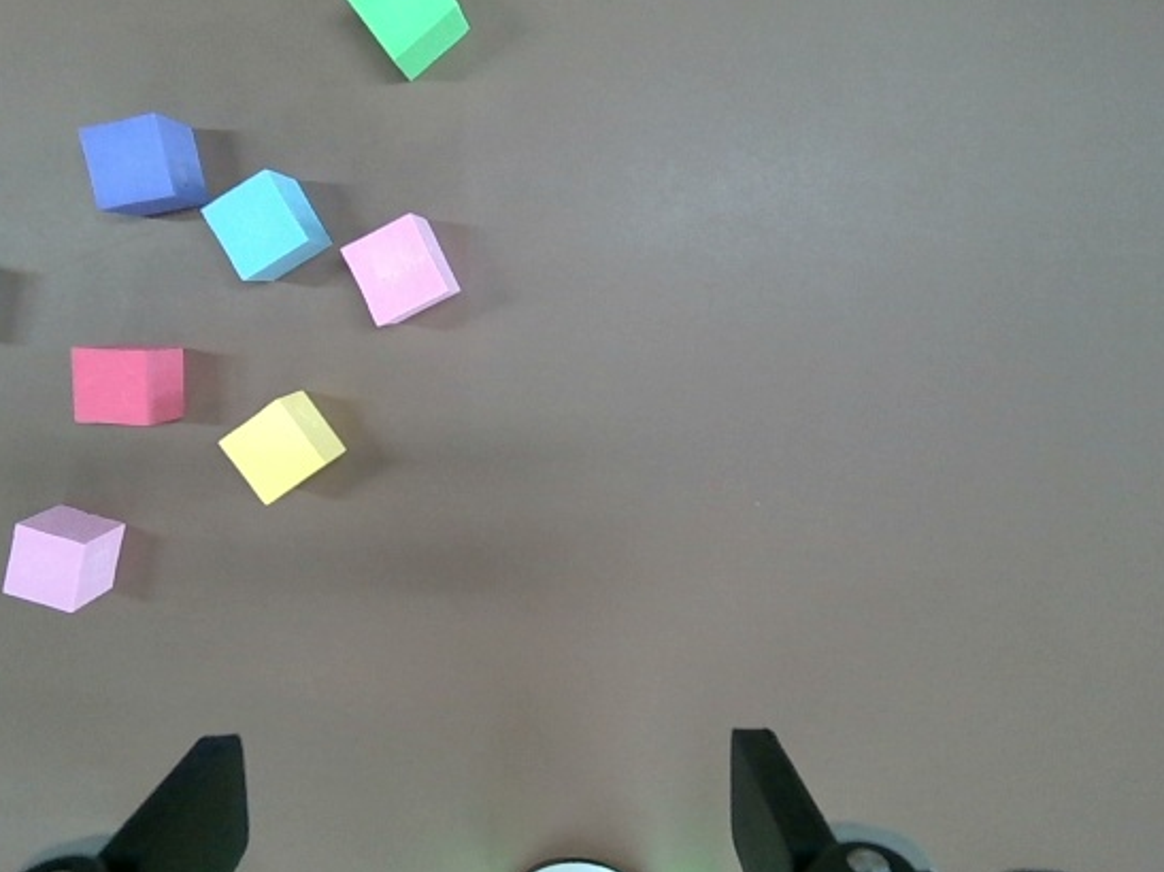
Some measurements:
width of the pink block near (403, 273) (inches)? 2.5 in.
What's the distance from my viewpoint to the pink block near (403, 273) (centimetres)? 60.6 cm.
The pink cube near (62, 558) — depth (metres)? 0.663 m.
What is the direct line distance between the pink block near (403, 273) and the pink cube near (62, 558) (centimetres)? 36.5 cm.
